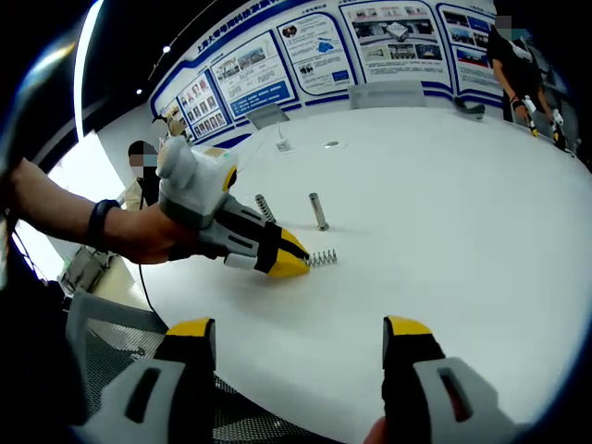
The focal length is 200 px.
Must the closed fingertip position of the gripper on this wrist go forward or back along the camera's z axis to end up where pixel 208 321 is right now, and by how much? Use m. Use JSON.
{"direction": "back", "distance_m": 0.038}

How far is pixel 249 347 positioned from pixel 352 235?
7.43 inches

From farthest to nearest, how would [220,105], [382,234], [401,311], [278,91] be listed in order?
[220,105]
[278,91]
[382,234]
[401,311]

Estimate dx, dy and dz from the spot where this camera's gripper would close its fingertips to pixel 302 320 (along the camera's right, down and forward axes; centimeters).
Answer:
(-0.2, 3.3, 6.1)

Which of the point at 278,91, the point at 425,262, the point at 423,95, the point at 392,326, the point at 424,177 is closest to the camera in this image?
the point at 392,326

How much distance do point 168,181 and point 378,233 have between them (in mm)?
243

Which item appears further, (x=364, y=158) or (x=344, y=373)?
(x=364, y=158)

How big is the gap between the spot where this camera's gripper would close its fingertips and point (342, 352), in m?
0.066

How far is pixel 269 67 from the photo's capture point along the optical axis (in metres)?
1.764

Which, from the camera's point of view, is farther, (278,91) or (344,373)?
(278,91)

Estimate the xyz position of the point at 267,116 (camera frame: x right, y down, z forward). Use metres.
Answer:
(-0.293, -1.038, 1.554)

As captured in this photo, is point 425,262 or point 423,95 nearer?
point 425,262

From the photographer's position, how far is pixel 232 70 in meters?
1.908

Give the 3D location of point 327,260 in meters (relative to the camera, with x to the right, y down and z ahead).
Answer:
(0.034, 0.038, 0.234)

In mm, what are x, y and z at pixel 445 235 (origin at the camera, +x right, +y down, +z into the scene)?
(186, 8, 198)

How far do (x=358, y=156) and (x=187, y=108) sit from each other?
12.346ft

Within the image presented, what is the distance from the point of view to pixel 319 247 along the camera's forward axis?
0.256 m

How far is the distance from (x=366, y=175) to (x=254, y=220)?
0.798 feet

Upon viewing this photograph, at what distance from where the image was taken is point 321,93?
72.41 inches

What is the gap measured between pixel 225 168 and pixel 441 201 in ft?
0.976

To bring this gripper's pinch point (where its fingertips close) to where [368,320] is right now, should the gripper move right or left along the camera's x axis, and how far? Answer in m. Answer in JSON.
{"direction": "right", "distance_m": 0.062}

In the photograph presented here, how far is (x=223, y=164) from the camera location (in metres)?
0.151

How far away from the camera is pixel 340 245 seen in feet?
0.812

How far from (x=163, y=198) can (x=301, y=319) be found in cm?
18.3

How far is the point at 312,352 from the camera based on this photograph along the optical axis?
0.516 ft

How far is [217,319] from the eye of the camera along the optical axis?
0.214 meters

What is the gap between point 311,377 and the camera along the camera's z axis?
0.453ft
